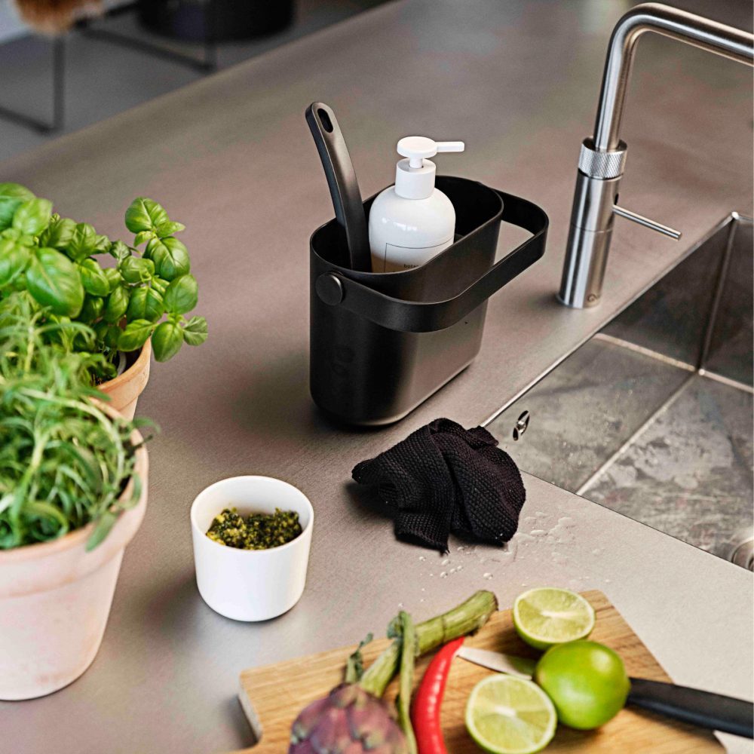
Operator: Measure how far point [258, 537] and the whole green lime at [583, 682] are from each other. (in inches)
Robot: 8.8 inches
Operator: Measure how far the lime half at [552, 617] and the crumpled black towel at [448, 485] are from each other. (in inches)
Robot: 5.4 inches
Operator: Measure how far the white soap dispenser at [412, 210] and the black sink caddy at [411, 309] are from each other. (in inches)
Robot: 3.3 inches
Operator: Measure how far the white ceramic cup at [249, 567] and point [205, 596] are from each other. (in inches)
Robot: 2.3 inches
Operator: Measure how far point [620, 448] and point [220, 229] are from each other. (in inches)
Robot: 16.3 inches
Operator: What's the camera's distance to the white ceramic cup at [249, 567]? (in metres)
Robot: 0.987 metres
